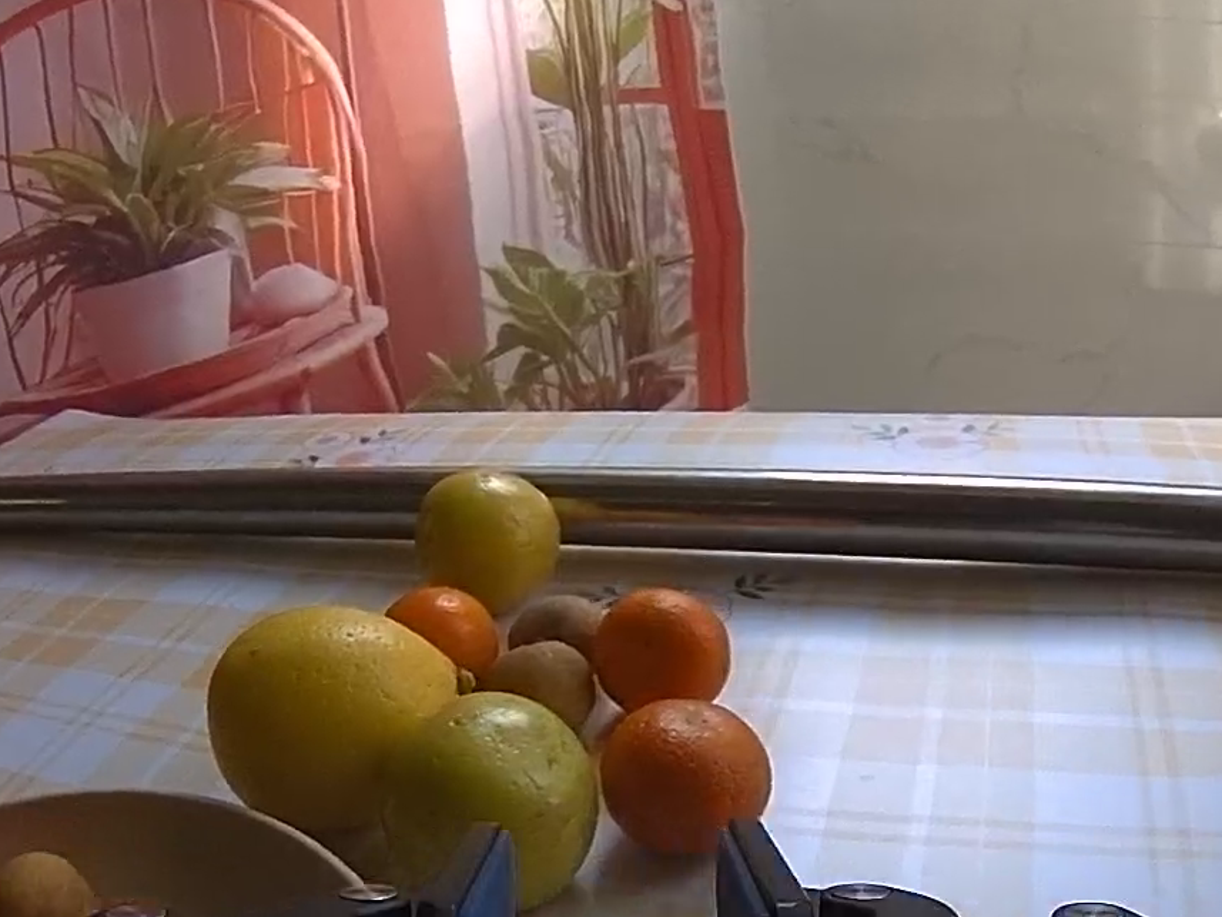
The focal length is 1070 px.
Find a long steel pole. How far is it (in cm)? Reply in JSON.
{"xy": [640, 508], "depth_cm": 35.8}
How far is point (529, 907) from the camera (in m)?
0.218
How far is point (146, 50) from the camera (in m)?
0.714
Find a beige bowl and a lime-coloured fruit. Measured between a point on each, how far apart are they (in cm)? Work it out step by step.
Beige bowl: pixel (197, 856), depth ≈ 22.5 cm
Lime-coloured fruit: pixel (498, 759), depth ≈ 21.3 cm
Gap across the image ≈ 7.6 cm
Depth gap = 22.5 − 21.3 = 1.2 cm
Total distance = √(gap across the image² + depth gap²) = √(7.6² + 1.2²) = 7.7 cm
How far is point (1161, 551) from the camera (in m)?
0.302
